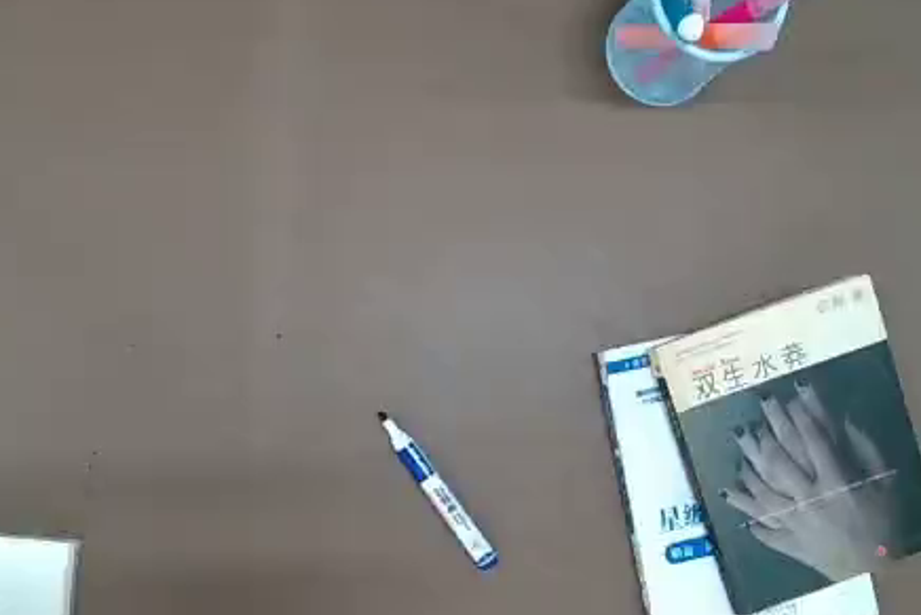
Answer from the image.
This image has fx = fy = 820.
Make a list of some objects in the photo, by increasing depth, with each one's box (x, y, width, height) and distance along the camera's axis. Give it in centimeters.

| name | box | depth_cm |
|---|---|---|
| orange highlighter | [615, 23, 162, 28] | 50.3 |
| blue whiteboard marker | [378, 412, 121, 159] | 58.2 |

